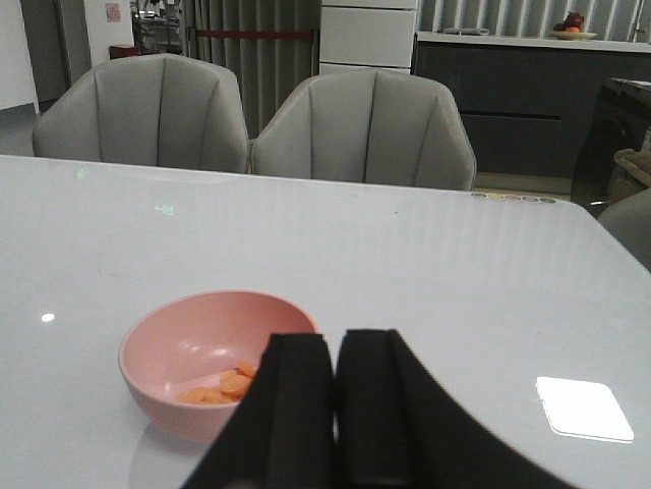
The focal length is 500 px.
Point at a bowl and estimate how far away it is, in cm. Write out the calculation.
Location: (193, 338)
Edges: (144, 413), (258, 292)
Size in pixels = sqrt((258 - 144)^2 + (413 - 292)^2) = 166 px
True size ≈ 12.7 cm
Depth = focal length * true size / size in pixels = 500 * 12.7 / 166 = 38.3 cm
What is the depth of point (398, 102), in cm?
112.7
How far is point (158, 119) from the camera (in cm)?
121.5
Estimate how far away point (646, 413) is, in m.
0.385
